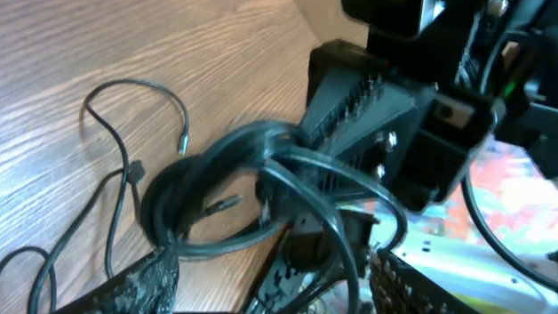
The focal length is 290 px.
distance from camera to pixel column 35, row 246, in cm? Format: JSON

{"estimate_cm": 28}

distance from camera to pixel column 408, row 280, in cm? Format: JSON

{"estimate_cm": 7}

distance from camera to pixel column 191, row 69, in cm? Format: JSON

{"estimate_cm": 47}

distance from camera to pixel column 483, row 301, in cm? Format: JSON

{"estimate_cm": 33}

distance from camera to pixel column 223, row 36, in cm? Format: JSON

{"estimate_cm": 54}

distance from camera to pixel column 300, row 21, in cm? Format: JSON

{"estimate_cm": 77}

